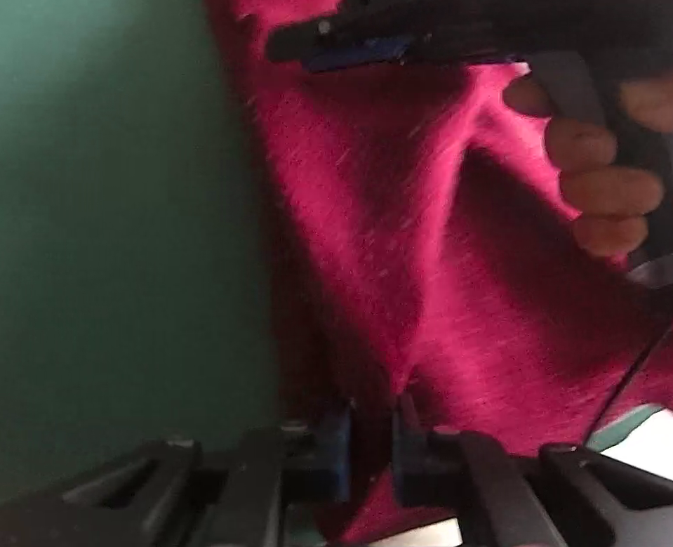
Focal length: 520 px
How far away does pixel <135, 178> sit from the point where this was shot (millimeters)? Roughly is fine.
=> approximately 215 mm
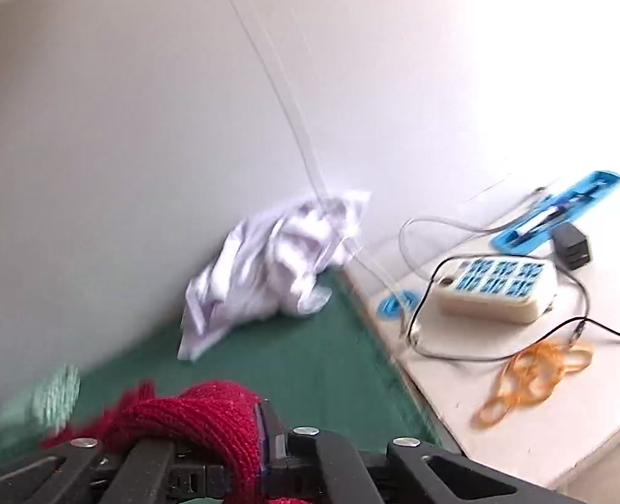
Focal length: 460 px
How far away does pixel <599, 231> sit from the point where this was shot (millimeters)? Roughly is fine.
=> approximately 597 mm
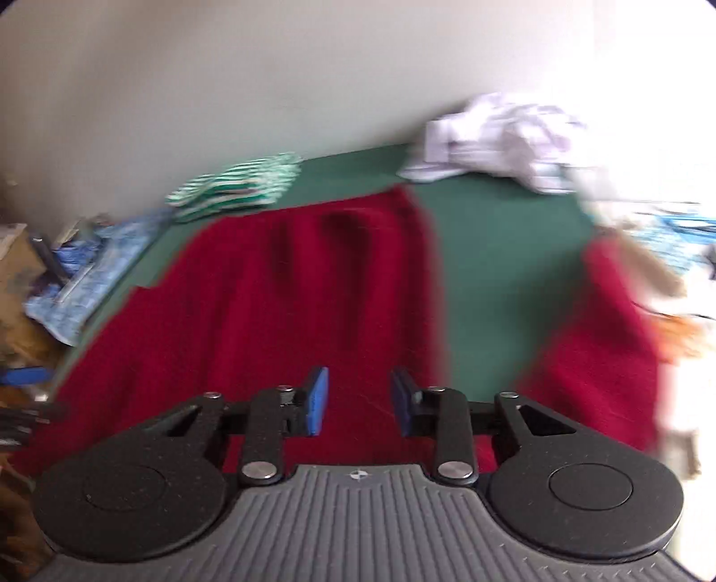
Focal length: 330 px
How far away does pixel <266, 104> sit from the point where this was shot (millimeters)? Roughly is fine.
=> approximately 585 mm
